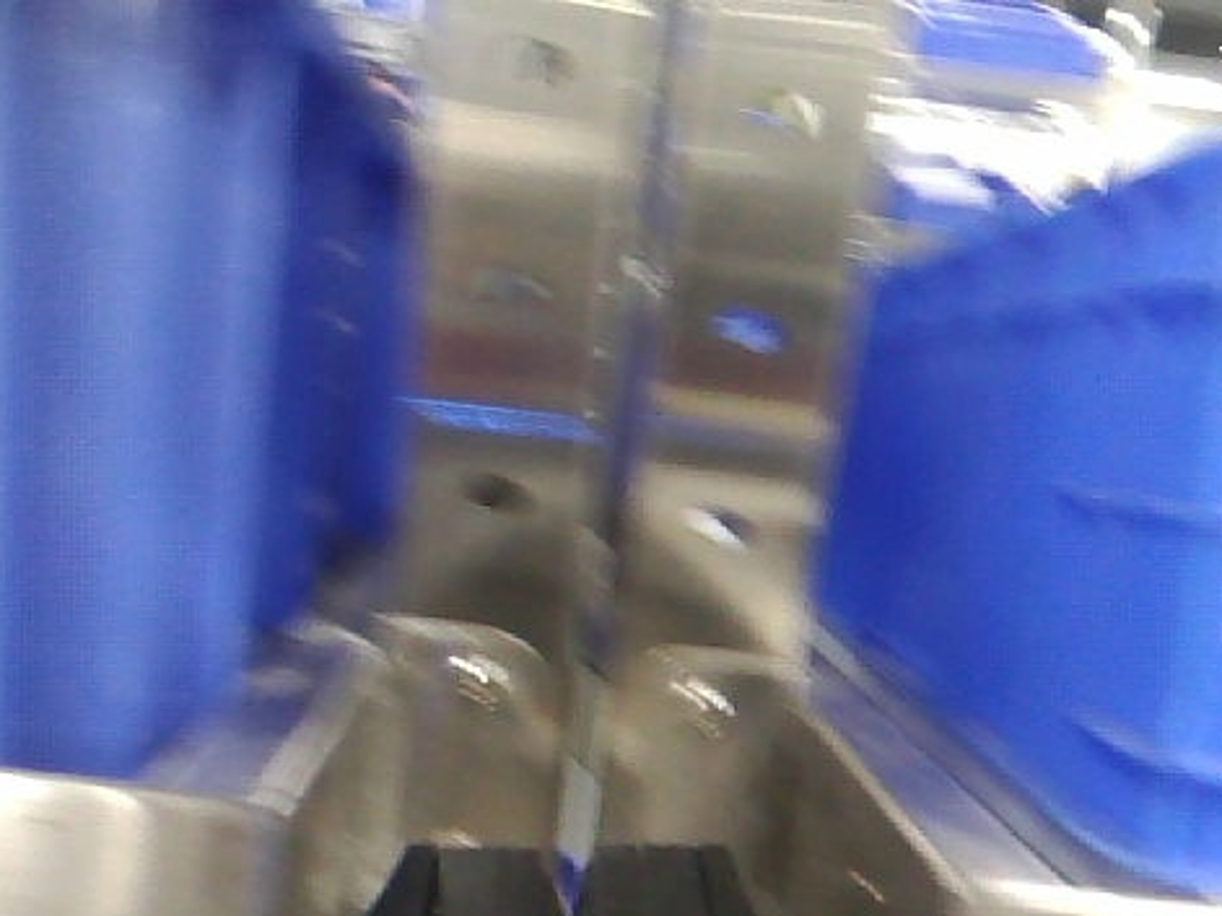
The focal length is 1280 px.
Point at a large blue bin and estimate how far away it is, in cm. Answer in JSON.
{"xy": [1119, 533], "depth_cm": 30.7}
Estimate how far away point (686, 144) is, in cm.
30.3
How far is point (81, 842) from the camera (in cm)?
22.0
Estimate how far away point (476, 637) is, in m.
0.318
